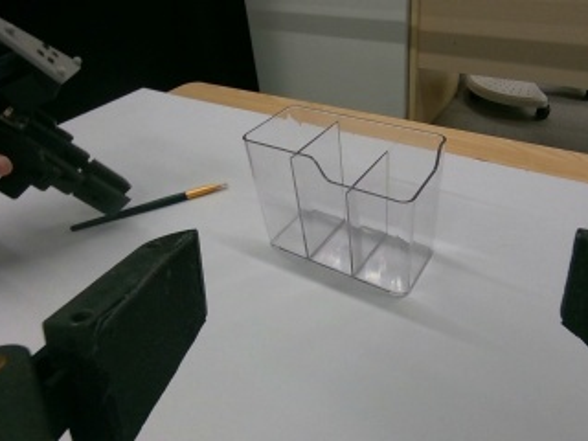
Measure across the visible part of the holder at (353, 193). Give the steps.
Actual size ≈ 11.1 cm
Opposite edges: (324, 265), (353, 119)
Size in pixels = √((353 - 324)² + (265 - 119)²) = 149 px
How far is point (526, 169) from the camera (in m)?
0.432
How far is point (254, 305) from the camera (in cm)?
28.7
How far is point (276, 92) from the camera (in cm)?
181.0
